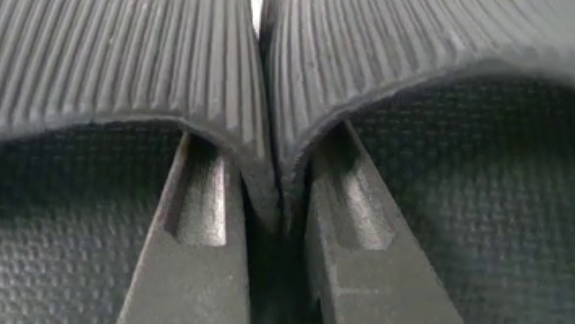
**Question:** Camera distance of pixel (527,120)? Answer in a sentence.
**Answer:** From the lens, pixel (527,120) is about 12.3 cm away.

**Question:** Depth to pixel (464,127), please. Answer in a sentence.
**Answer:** From the lens, pixel (464,127) is about 11.3 cm away.

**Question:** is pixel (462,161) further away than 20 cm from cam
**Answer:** no

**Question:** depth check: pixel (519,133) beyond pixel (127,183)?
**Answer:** yes

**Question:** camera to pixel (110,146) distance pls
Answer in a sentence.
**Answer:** Pixel (110,146) is at a depth of 10.0 cm.

